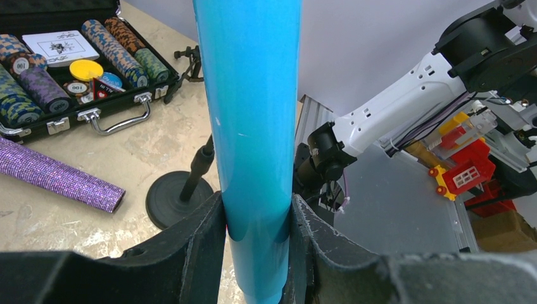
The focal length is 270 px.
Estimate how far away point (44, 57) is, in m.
0.443
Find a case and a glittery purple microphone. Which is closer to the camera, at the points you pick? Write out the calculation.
Case: at (28, 16), depth ≈ 47.1 cm
Glittery purple microphone: at (25, 164), depth ≈ 34.2 cm
Comparison: 34.2 < 47.1
Closer: glittery purple microphone
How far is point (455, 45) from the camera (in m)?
0.362
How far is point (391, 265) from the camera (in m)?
0.033
